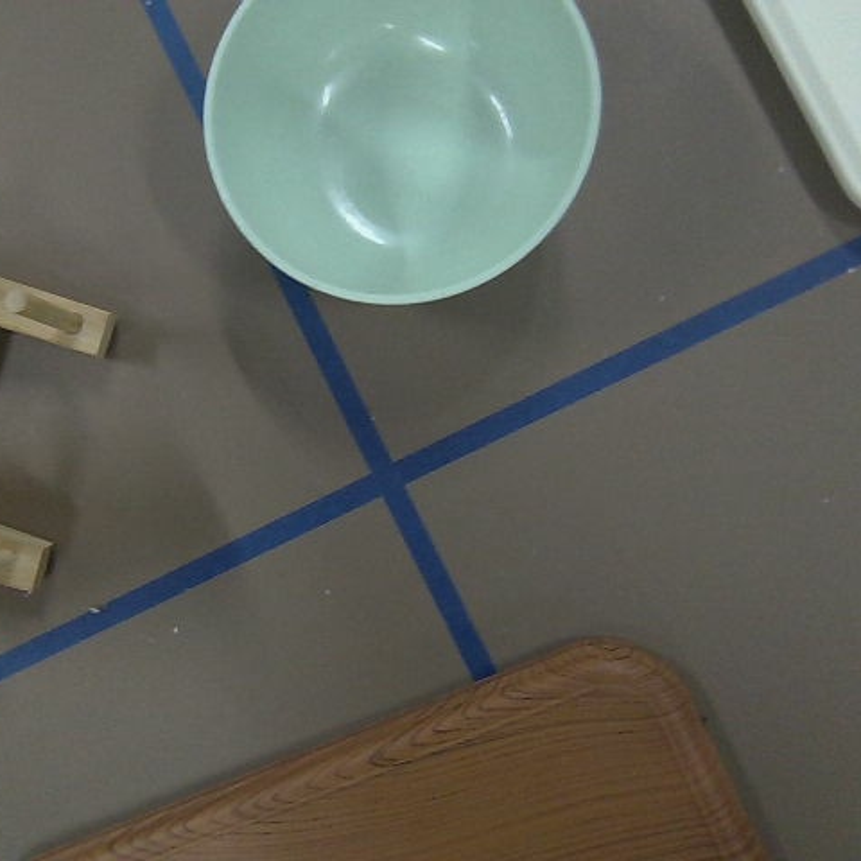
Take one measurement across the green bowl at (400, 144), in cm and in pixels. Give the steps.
Physical span ≈ 13.0 cm
Opposite edges: (207, 152), (592, 152)
Span in the image = 592 − 207 = 385 px
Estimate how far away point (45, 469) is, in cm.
35.9
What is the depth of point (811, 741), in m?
0.305
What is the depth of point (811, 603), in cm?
30.8
